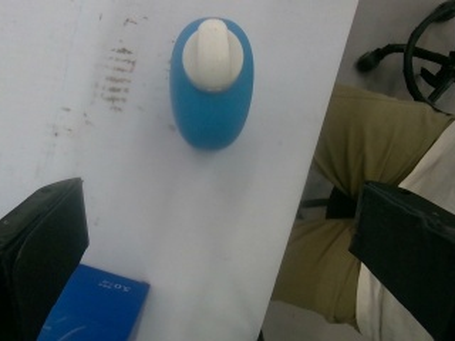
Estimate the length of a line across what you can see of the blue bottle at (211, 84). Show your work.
True size ≈ 4.9 cm
Edge pixels: (169, 84), (252, 84)
Size in the image = 252 - 169 = 83 px
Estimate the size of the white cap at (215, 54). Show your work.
True size ≈ 3.2 cm
Edge pixels: (190, 79), (234, 36)
Size in the image = √((234 - 190)² + (79 - 36)²) = 62 px
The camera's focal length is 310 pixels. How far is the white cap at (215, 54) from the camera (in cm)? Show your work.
Distance from the camera = focal length · true size / size in the image = 310 · 3.2 / 62 = 16.0 cm
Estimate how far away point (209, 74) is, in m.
0.16
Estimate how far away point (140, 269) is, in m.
0.37
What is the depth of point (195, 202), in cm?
35.8
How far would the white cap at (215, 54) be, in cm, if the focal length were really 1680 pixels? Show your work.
Distance from the camera = focal length · true size / size in the image = 1680 · 3.2 / 62 = 86.7 cm
